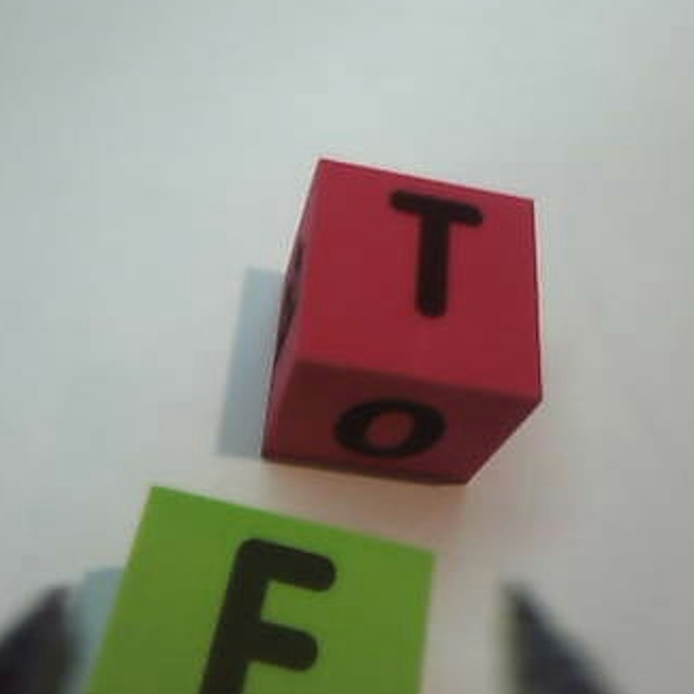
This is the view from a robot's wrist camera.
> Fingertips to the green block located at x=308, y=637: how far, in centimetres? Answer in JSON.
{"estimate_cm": 6.7}
